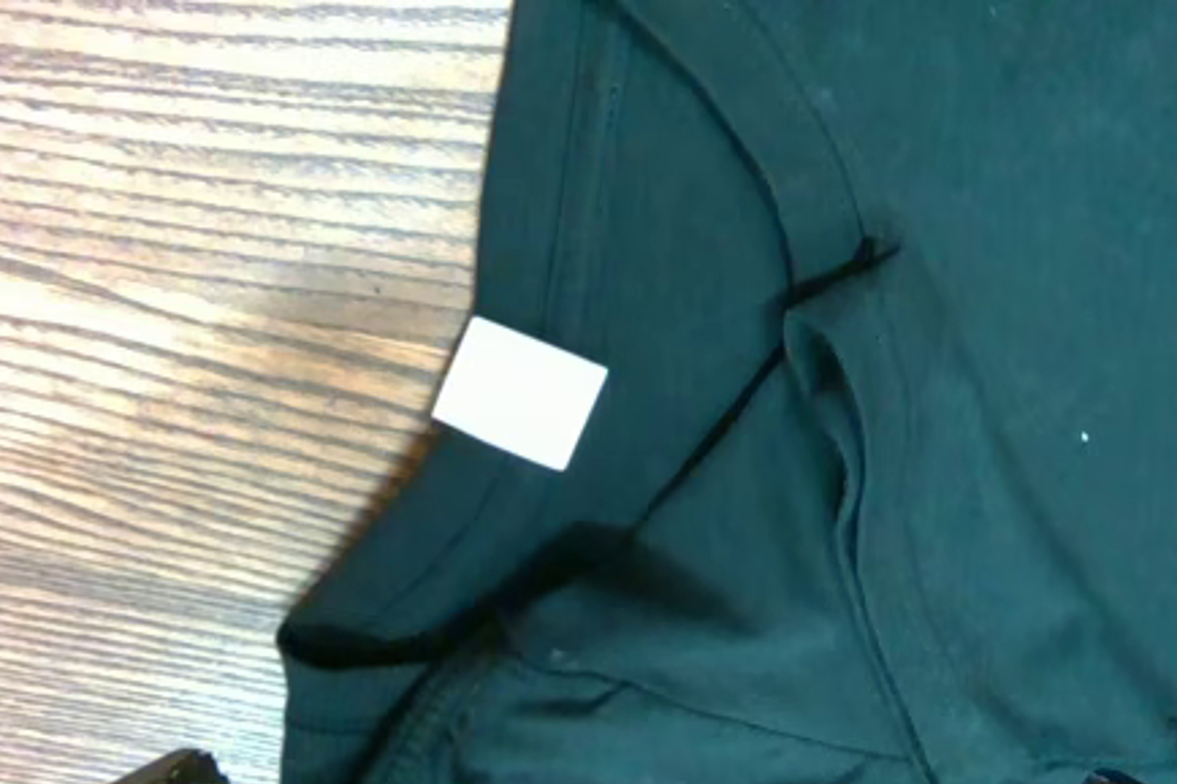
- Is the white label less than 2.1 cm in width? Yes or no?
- No
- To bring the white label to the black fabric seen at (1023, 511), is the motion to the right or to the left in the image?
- Right
